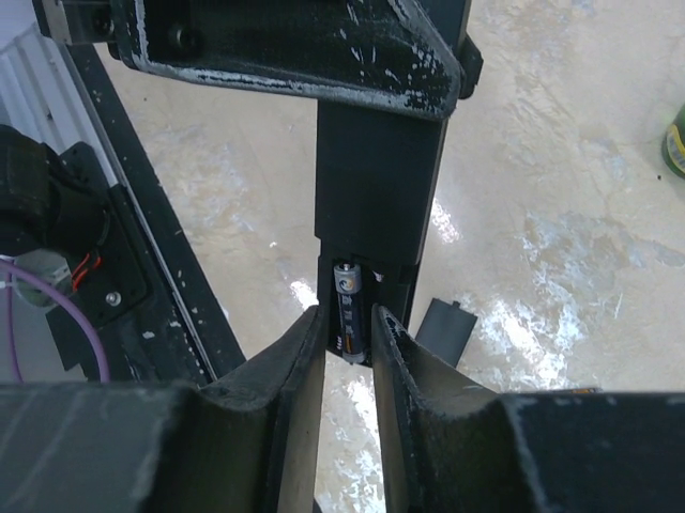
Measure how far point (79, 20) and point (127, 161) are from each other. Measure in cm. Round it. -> approximately 39 cm
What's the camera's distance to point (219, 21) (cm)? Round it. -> approximately 11 cm
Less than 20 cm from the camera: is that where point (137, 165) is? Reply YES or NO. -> NO
